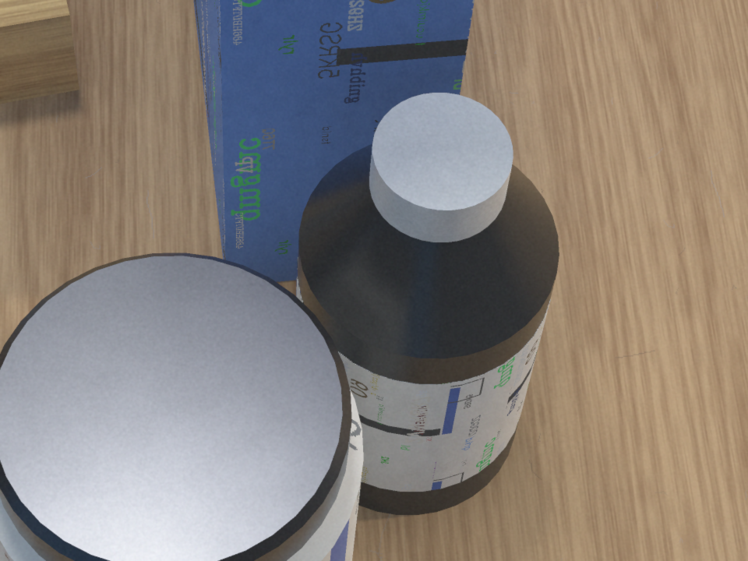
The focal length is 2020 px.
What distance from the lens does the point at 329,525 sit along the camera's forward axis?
1.354 feet

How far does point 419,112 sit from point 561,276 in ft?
0.453

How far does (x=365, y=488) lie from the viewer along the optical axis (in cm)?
51.2

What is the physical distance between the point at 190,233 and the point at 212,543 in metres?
0.183

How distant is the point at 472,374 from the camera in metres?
0.457

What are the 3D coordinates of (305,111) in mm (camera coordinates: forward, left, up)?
(484, 17, 40)

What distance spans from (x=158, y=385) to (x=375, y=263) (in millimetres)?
60

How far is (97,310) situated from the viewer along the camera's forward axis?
415 millimetres

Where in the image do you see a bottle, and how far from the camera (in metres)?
(431,296), 0.440 metres

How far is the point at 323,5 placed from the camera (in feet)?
1.474

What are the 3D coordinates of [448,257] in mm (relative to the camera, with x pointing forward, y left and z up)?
(436, -16, 5)

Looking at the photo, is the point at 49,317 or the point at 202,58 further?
the point at 202,58

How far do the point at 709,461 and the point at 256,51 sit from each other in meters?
0.169

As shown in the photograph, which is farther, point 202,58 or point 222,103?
point 202,58

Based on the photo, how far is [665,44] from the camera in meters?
0.602

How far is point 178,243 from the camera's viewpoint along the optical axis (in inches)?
21.99

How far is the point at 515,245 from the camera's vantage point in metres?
0.445

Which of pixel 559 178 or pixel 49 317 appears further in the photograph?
pixel 559 178
